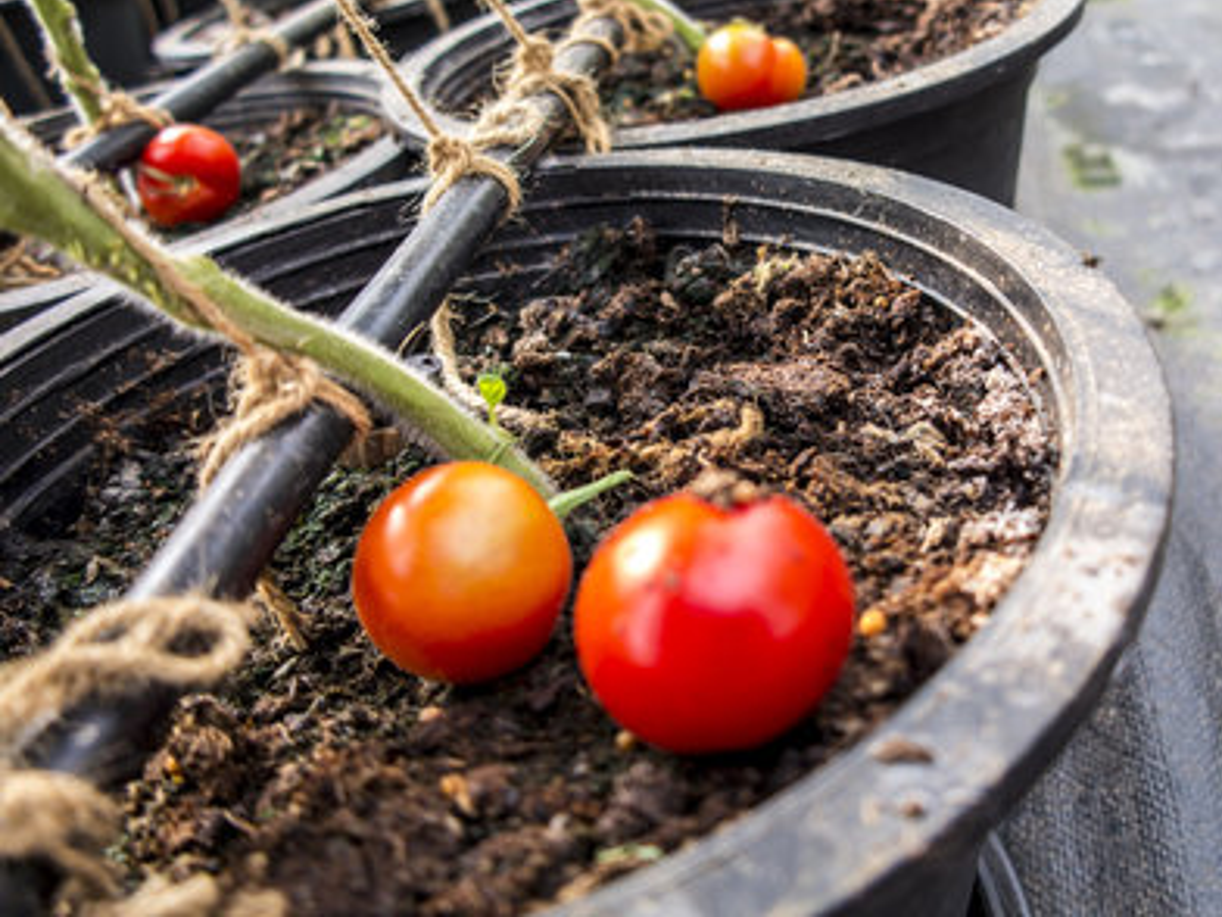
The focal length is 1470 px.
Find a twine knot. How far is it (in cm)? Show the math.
Pixel: (275, 400)
Edges: (201, 450), (328, 378)
Span in the image = √((328 − 201)² + (450 − 378)²) = 146 px
Physical span ≈ 3.8 cm
Distance = focal length × physical span / span in the image = 1470 × 3.8 / 146 = 38.3 cm
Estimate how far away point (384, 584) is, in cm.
38.3
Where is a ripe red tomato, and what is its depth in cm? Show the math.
Pixel: (715, 622)
Edges: (581, 662), (849, 578)
Span in the image = √((849 − 581)² + (662 − 578)²) = 281 px
Physical span ≈ 6.5 cm
Distance = focal length × physical span / span in the image = 1470 × 6.5 / 281 = 34.0 cm
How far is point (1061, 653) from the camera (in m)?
0.324
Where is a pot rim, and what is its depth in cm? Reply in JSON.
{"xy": [840, 104], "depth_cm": 55.7}
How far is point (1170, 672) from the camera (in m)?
0.559
